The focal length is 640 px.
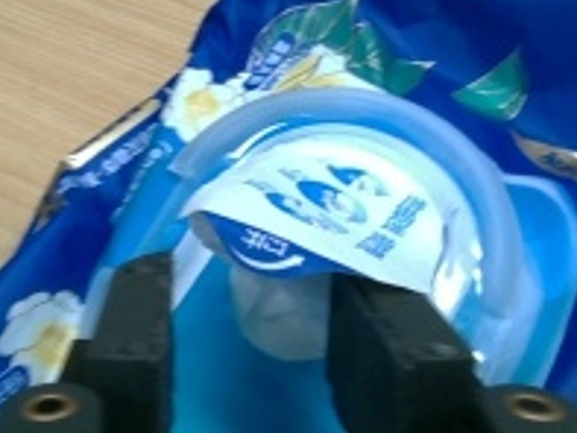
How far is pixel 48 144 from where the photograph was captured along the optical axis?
18.8cm

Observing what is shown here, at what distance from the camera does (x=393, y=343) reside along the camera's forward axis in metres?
0.074

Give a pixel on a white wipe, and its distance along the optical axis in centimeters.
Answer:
[270,314], 10.1 centimeters

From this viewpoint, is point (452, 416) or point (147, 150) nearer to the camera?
point (452, 416)

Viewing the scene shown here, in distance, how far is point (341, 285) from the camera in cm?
9.2

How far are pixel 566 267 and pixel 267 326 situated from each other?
0.177ft

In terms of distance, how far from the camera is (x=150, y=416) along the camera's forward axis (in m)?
0.068

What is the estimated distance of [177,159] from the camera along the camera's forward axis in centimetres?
12.6

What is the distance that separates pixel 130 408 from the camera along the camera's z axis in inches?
2.68

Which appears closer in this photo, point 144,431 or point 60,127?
point 144,431

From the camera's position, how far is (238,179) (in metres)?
0.095

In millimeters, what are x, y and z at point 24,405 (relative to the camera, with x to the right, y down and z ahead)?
(-27, 19, 61)

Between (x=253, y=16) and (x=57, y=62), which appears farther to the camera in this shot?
(x=57, y=62)

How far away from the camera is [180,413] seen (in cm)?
10.1

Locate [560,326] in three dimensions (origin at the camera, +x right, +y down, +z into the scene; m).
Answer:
(0.044, 0.018, 0.110)

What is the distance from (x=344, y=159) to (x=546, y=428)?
0.050m

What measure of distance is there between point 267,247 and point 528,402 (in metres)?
0.037

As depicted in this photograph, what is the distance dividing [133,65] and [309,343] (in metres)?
0.142
